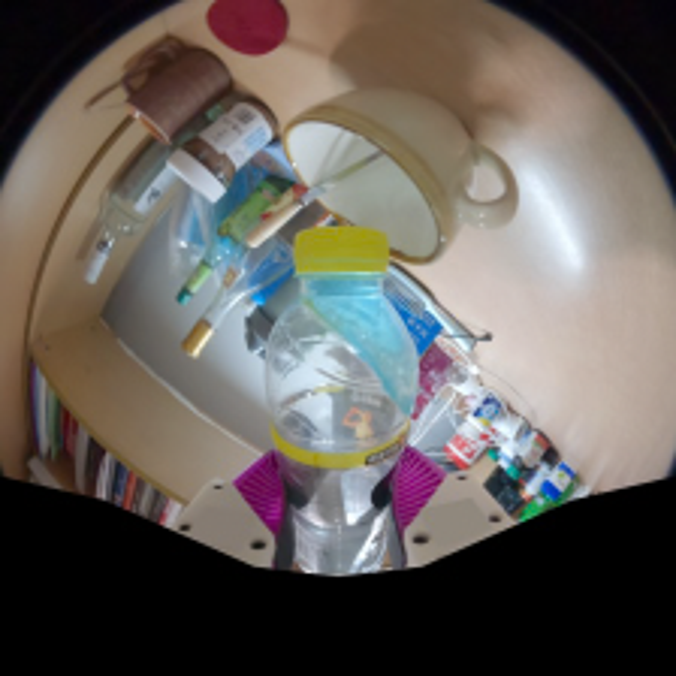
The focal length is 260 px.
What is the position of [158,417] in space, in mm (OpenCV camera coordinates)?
(-345, 155, 395)

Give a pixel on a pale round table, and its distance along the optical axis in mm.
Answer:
[137,363], 469 mm

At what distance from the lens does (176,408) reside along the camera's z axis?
473 mm

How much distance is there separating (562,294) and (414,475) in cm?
15.8

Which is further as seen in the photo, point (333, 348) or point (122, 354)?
point (122, 354)

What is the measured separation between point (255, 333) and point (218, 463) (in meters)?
0.29

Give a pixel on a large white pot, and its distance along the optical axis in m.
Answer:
(408, 167), 0.076 m

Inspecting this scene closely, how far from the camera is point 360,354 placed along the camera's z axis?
8.2cm

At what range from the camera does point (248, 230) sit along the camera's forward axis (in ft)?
1.12

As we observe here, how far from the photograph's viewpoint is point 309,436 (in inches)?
3.34

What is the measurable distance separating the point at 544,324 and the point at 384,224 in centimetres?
16.9

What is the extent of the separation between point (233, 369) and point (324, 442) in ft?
2.01

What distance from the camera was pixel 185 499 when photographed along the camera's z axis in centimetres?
28.3

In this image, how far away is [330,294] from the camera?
0.09 m

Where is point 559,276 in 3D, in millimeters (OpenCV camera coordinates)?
(146, -40, 124)

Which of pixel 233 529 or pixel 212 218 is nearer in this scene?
pixel 233 529

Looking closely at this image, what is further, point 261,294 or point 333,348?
point 261,294

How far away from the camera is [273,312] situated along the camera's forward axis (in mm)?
336

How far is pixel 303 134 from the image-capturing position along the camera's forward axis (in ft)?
0.35
